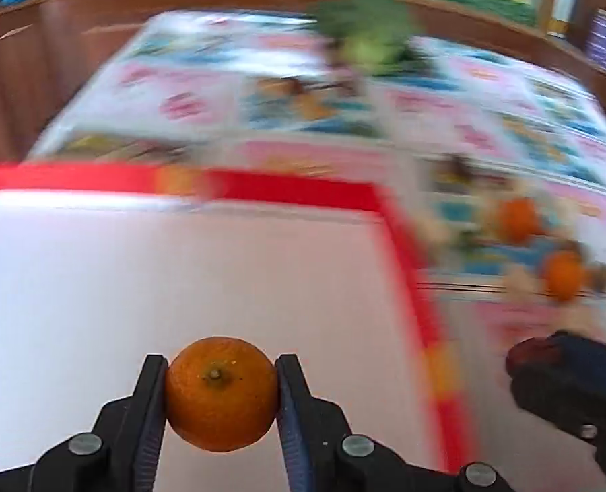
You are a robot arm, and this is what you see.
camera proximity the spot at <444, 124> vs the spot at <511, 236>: The spot at <511, 236>.
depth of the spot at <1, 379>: 14.4 cm.
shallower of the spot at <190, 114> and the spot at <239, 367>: The spot at <239, 367>.
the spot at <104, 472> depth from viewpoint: 6.6 cm.
